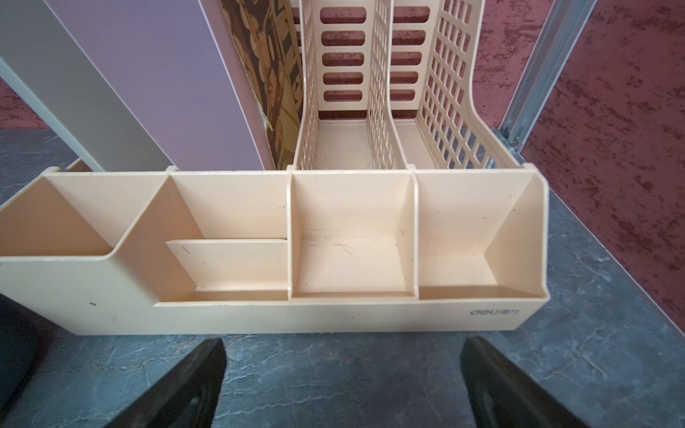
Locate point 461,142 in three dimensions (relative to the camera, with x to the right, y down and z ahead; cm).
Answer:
(12.1, -6.8, 26.1)

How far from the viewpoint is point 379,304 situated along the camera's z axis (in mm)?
160

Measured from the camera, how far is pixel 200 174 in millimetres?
163

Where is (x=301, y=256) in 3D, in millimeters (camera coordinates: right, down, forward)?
(-31, 30, 195)

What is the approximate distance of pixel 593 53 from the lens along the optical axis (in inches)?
12.53

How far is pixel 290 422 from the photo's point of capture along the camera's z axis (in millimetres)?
158

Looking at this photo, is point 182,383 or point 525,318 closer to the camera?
point 182,383

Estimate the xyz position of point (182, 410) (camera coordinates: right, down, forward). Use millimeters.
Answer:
(-47, 54, 76)

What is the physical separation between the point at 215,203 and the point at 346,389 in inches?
5.81

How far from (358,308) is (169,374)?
0.11m

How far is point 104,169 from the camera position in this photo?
0.17 m

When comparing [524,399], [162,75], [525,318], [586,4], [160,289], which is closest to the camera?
[524,399]

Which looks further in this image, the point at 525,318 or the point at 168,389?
the point at 525,318

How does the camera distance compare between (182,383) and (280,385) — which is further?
(280,385)

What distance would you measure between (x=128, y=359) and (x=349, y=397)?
15.8 centimetres

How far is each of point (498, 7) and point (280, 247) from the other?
41.3 cm

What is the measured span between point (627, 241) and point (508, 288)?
0.21 meters

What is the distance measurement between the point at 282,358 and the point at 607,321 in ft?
0.82

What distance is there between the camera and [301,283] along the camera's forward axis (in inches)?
7.24

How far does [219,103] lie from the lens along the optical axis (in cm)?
14.6

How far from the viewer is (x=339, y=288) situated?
0.601 ft

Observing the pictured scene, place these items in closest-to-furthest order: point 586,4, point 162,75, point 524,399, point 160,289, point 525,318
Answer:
point 524,399, point 162,75, point 160,289, point 525,318, point 586,4

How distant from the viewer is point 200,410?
0.09m
